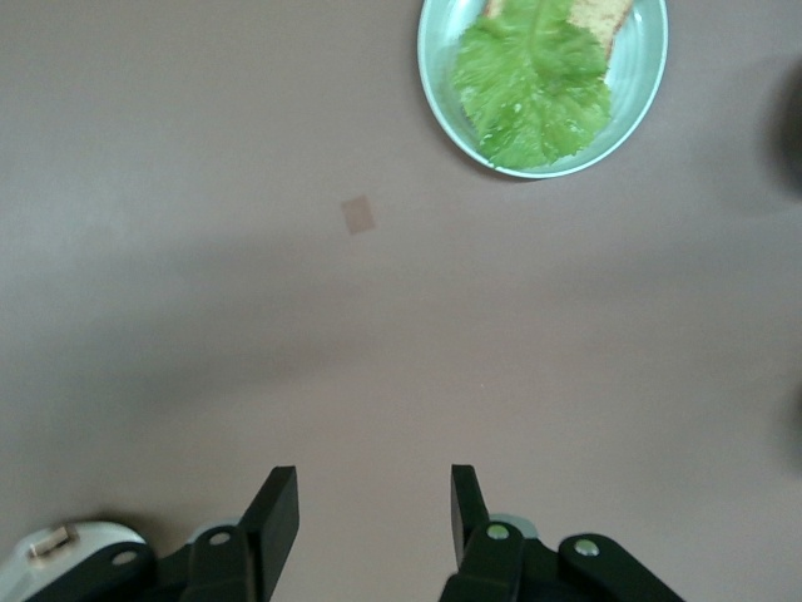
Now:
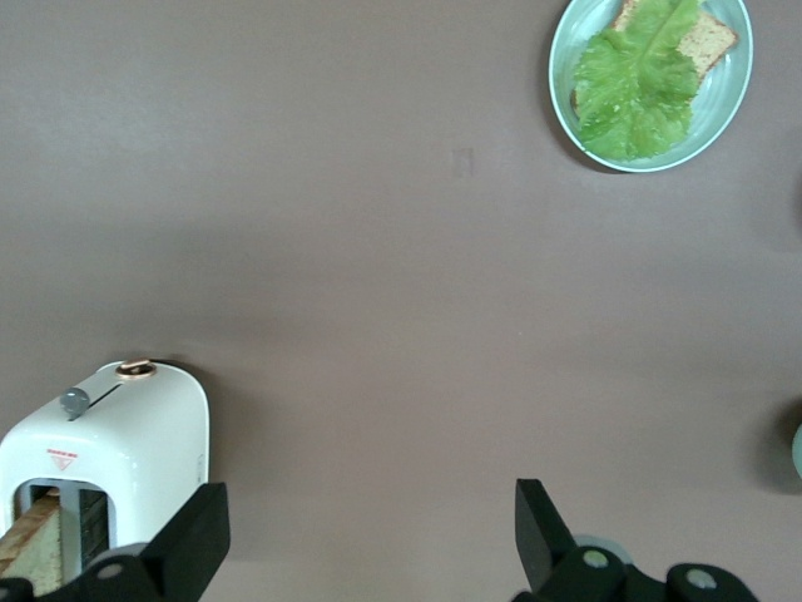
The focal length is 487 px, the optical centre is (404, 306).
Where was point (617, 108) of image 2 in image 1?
[518, 108]
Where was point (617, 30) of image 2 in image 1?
[492, 16]
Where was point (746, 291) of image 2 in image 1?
[730, 271]
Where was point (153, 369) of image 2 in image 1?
[74, 538]
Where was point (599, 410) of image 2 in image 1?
[596, 444]
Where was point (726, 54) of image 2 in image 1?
[633, 8]
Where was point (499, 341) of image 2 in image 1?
[460, 400]
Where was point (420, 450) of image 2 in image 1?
[406, 537]
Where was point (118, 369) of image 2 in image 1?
[29, 552]
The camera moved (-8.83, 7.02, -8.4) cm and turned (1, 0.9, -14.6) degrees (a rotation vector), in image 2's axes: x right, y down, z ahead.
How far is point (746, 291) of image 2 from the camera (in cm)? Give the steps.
In image 1: (730, 271)
Lens distortion: small
With the camera's turn undone = (730, 271) rotated by (-1, -0.9, 14.6) degrees = (716, 361)
Parallax in y = 361 - 291 = 70 px
Pixels from centre = 361 - 306 = 55 px
Depth = (focal length · move down - pixels from centre · move ahead) / parallax = (487 · 7.02 - 55 · (-8.4)) / 70 = (3418.74 - (-462)) / 70 = 3880.74 / 70 = 55.4 cm
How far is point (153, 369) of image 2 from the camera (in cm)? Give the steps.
In image 1: (74, 538)
Lens distortion: small
With the camera's turn undone = (74, 538) rotated by (-1, -0.9, 14.6) degrees = (10, 457)
Parallax in x = 10 - 153 = -143 px
Pixels from centre = 10 - 404 = -394 px
Depth = (focal length · move right - pixels from centre · move ahead) / parallax = (487 · (-8.83) - (-394) · (-8.4)) / (-143) = (-4300.21 - 3309.6) / (-143) = -7609.81 / (-143) = 53.2 cm
